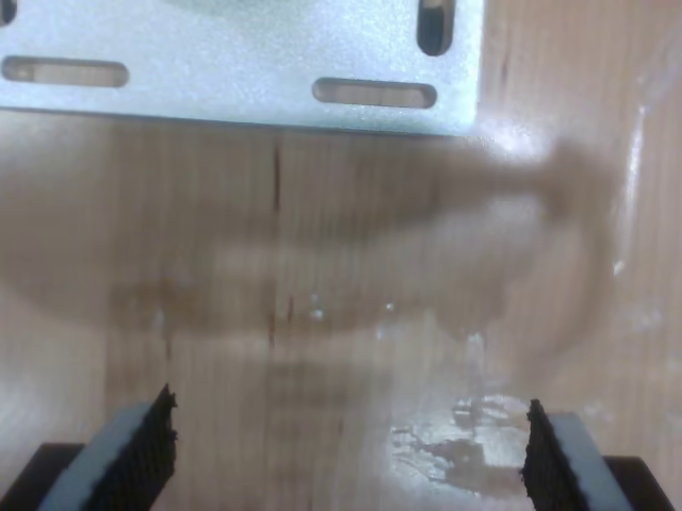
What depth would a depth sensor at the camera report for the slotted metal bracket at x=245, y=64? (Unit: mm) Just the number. 155
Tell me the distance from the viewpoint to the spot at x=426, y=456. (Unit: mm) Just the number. 176
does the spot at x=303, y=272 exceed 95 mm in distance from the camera Yes
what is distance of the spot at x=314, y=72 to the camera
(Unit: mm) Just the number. 156
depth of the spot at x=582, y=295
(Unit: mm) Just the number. 171
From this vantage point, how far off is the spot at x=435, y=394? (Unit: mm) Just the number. 173
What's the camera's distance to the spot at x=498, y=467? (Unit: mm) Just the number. 177
